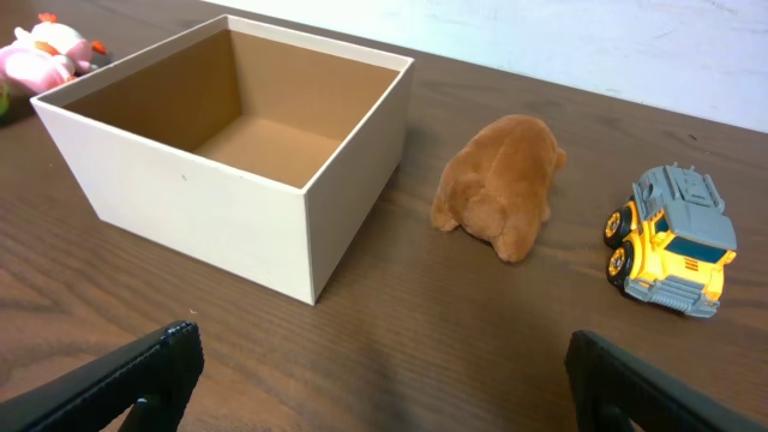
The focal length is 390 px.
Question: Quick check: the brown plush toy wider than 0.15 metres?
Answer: nope

